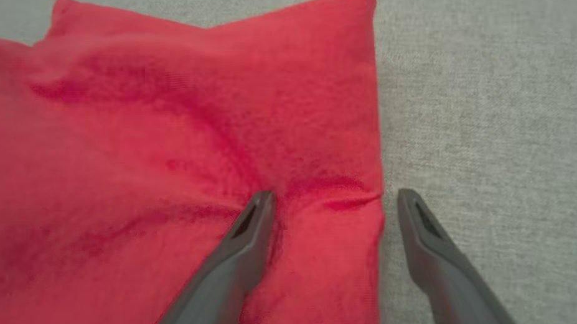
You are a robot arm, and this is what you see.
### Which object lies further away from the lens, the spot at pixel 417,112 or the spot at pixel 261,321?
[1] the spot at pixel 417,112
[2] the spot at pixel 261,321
1

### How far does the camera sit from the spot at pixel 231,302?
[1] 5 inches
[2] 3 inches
2

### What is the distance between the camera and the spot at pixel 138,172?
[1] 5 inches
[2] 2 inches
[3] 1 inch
1

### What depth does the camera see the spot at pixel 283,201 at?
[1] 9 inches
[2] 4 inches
2

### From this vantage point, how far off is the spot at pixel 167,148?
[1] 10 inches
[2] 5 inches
2

